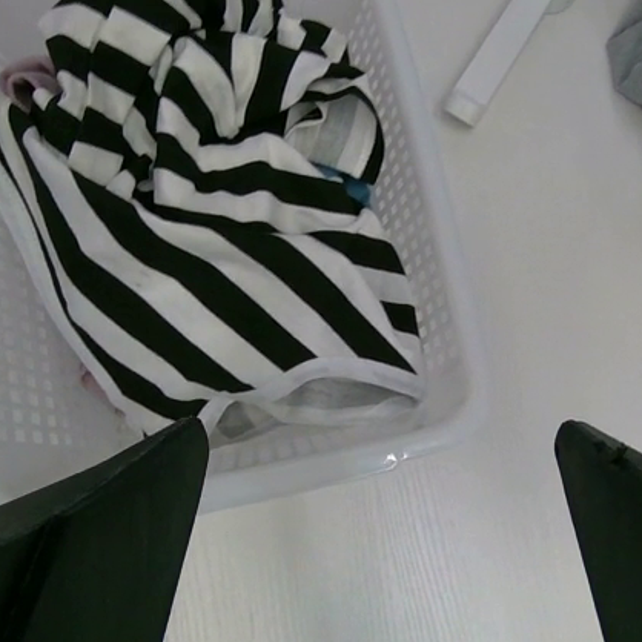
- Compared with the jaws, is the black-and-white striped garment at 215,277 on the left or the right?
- Left
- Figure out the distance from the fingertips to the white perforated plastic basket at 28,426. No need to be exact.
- 26 cm
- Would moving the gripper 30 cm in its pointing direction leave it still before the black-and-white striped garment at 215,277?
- No
